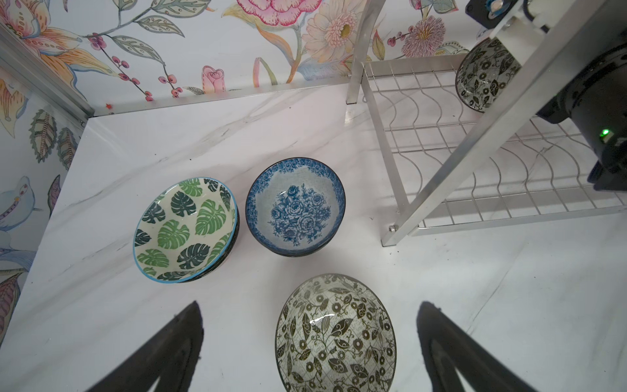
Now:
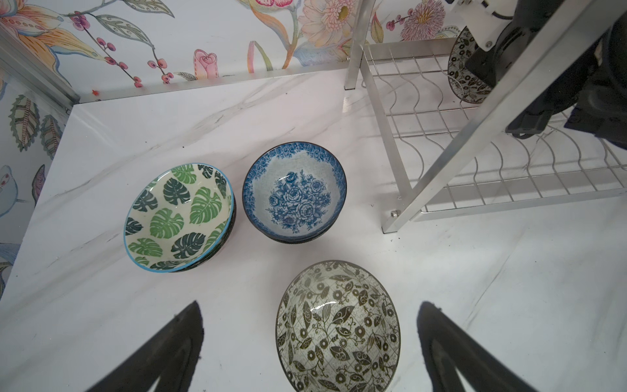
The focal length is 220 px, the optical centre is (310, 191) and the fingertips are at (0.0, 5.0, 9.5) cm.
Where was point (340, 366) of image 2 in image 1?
[338, 378]
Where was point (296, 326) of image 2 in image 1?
[295, 338]
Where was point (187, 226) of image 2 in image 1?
[192, 237]
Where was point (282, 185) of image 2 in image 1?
[284, 198]
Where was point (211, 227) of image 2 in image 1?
[216, 238]
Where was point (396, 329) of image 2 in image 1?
[392, 343]
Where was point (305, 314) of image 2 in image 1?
[304, 326]
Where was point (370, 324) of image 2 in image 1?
[368, 337]
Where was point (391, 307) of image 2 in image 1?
[388, 322]
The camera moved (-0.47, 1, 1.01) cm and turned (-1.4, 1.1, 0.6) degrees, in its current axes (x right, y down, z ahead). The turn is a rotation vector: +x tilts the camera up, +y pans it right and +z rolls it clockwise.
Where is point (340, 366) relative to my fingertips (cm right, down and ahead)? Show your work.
Match in image 1: (338, 378)
Lens distortion: small
Without the rotation = (338, 378) rotated by (1.4, -1.1, -0.6) degrees = (335, 368)
Parallax in x = 335 − 340 = -5 px, too small to triangulate
Estimated depth ≈ 21.8 cm
Right of the camera ≈ 3.0 cm
Down from the camera ≈ 16.3 cm
Offset = (right, down, depth) − fingertips = (3.0, 16.3, 21.8) − (0.0, 5.0, 9.5) = (3.0, 11.3, 12.3) cm
Would closing now pinch that exact spot? no
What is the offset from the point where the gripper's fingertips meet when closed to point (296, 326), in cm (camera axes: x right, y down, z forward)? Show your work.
Match in image 1: (295, 338)
Lens distortion: small
Without the rotation = (295, 338) rotated by (1.4, -1.1, -0.6) degrees = (293, 331)
Parallax in y = 331 − 326 = 5 px, too small to triangulate
Estimated depth ≈ 22.5 cm
Right of the camera ≈ -1.5 cm
Down from the camera ≈ 13.0 cm
Offset = (right, down, depth) − fingertips = (-1.5, 13.0, 22.5) − (0.0, 5.0, 9.5) = (-1.5, 8.0, 13.0) cm
Would closing now pinch that exact spot? no
